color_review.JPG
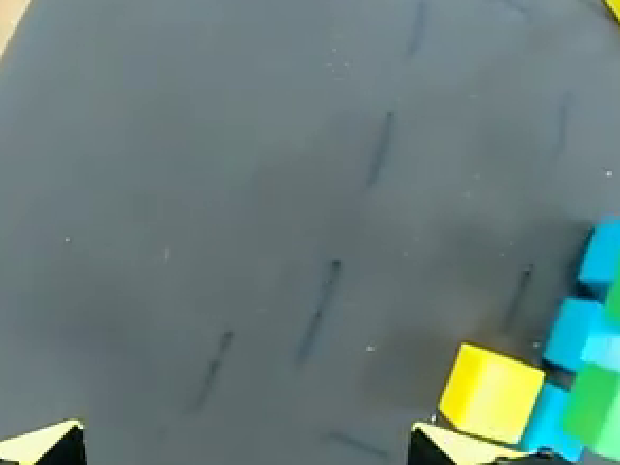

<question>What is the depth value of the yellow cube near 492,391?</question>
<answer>0.153 metres</answer>
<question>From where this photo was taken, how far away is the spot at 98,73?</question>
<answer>0.196 metres</answer>
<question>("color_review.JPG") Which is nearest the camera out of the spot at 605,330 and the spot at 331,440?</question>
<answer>The spot at 605,330</answer>
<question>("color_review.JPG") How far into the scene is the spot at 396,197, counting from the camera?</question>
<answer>0.190 metres</answer>
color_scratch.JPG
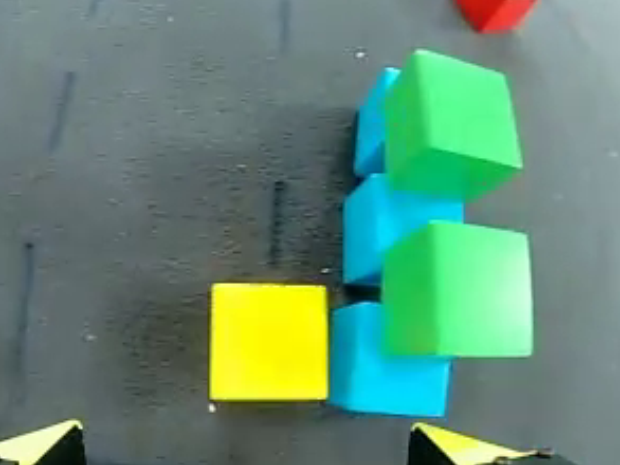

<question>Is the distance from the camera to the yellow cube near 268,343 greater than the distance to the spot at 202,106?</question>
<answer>No</answer>
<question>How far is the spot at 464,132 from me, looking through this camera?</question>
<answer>0.106 metres</answer>
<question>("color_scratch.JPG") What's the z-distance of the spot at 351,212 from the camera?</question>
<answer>0.146 metres</answer>
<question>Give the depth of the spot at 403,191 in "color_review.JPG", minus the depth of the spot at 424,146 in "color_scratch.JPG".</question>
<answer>0.086 metres</answer>
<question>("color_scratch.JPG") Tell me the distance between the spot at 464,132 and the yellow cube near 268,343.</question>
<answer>0.073 metres</answer>
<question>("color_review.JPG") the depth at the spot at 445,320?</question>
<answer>0.185 metres</answer>
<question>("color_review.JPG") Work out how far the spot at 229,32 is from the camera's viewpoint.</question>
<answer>0.198 metres</answer>
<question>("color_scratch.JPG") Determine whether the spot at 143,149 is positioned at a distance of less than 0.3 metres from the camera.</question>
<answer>Yes</answer>
